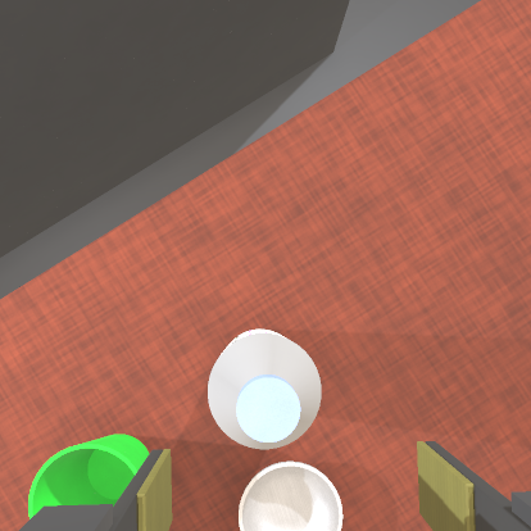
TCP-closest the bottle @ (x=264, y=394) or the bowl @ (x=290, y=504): bottle
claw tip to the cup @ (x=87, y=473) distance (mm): 329
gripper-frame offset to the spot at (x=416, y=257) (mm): right 128, up 90 and forward 291
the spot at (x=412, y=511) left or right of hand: right
